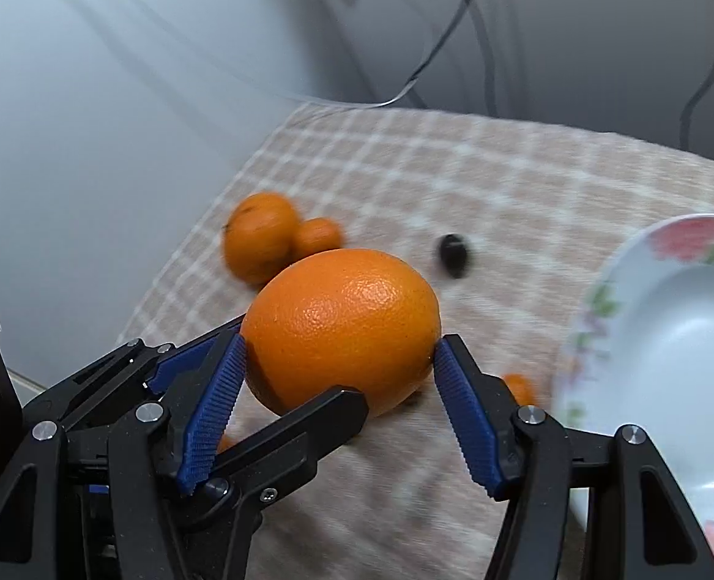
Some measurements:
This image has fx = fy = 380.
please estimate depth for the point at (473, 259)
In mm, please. 232 millimetres
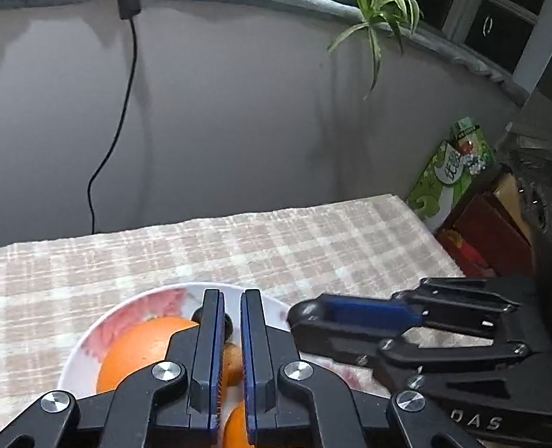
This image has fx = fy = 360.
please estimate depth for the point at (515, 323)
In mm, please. 137 millimetres
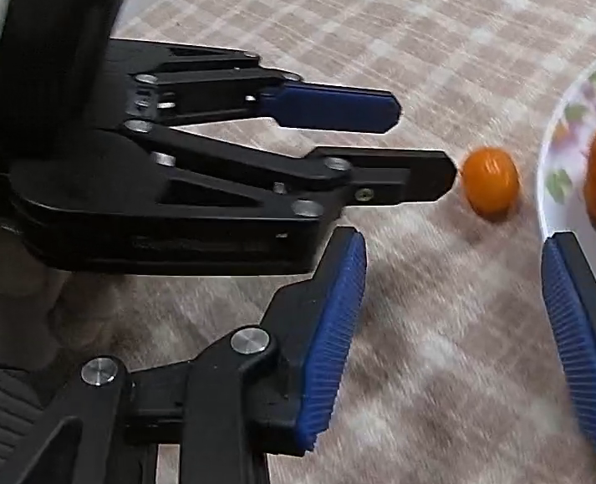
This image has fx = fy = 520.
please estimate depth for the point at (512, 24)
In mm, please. 257 millimetres
